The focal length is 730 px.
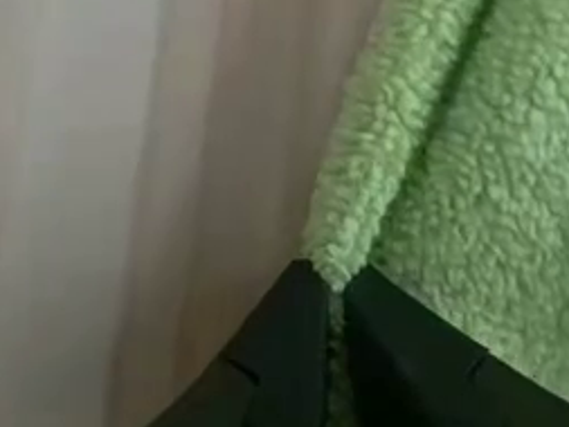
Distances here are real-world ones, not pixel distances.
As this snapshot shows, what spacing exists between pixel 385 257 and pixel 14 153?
0.055 metres

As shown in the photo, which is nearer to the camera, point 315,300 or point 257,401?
point 257,401

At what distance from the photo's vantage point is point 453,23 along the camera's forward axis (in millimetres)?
115

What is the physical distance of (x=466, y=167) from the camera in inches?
4.42

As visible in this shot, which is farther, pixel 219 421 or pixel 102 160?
pixel 102 160

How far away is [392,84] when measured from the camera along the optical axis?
111 mm

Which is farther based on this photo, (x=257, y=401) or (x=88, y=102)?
(x=88, y=102)

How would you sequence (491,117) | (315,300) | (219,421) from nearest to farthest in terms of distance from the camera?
1. (219,421)
2. (315,300)
3. (491,117)

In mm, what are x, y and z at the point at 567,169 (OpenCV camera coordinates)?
(44, -7, 114)

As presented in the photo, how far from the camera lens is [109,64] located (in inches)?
4.11

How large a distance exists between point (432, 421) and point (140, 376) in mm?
51

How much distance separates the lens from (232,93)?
10.8 cm

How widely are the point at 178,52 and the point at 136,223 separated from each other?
26 mm

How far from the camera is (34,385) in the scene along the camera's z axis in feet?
0.329

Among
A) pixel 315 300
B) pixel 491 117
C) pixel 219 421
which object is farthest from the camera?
pixel 491 117

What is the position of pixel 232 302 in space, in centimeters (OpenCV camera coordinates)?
(-0.8, 1.3, 10.7)

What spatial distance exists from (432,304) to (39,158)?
60 mm

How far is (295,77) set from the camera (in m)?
0.111

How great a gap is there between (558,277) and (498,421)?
5.5cm

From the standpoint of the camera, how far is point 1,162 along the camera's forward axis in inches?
3.96

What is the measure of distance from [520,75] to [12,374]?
0.287 feet

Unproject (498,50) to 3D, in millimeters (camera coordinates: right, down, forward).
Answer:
(34, -26, 116)

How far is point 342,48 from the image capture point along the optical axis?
11.3 cm
